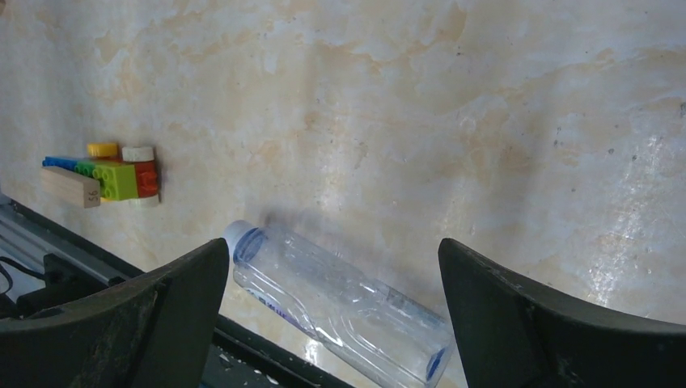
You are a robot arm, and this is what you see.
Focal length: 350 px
> In this frame rotated by 180 degrees, is the white cap at pixel (239, 226) to the left or right of the bottle at pixel (377, 329)?
right
> A hand sweeping in sideways from the right side of the frame would come level with which one first, the white cap at pixel (239, 226) or the bottle at pixel (377, 329)?
the bottle
